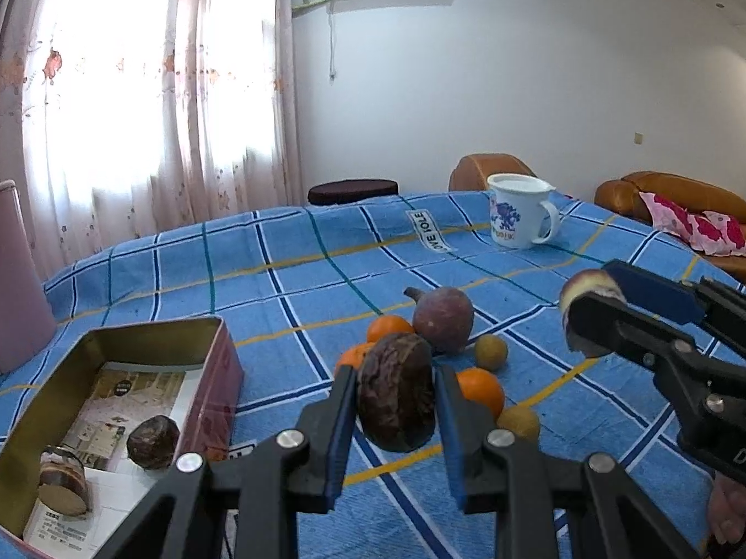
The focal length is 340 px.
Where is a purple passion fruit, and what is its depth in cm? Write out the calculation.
Location: (443, 318)
Endpoints: (439, 287), (440, 354)
Size in the image = sqrt((440 - 439)**2 + (354 - 287)**2) = 67 px
Physical size ~ 5.1 cm
Depth = focal length * physical size / size in the image = 340 * 5.1 / 67 = 25.9 cm
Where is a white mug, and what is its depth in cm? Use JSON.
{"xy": [518, 211], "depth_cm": 44.5}
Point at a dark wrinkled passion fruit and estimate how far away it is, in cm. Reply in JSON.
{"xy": [397, 391], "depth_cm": 10.0}
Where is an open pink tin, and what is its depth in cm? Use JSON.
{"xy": [215, 381], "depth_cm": 17.5}
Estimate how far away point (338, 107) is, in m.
2.296
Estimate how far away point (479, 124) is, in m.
2.276
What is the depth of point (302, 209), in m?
0.470
